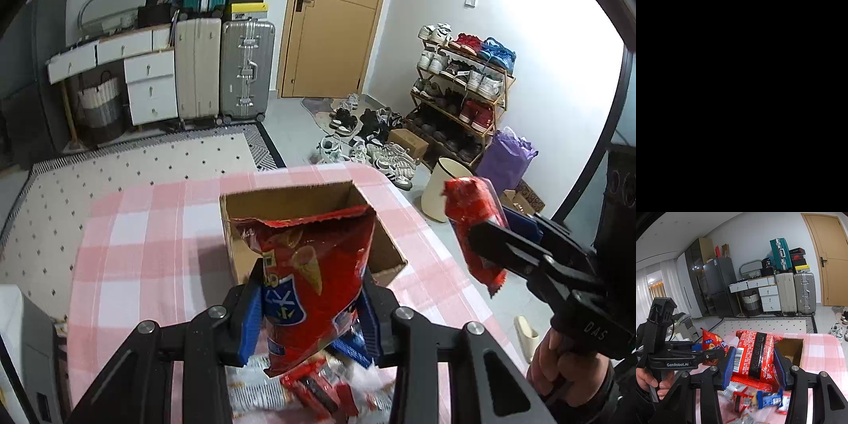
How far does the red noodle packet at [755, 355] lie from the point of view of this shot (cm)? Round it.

10 cm

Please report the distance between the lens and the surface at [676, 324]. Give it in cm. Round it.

115 cm

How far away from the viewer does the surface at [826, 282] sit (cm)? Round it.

143 cm

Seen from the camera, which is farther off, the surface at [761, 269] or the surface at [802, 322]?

the surface at [761, 269]

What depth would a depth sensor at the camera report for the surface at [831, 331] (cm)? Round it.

80 cm

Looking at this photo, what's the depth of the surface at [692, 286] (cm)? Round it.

256 cm

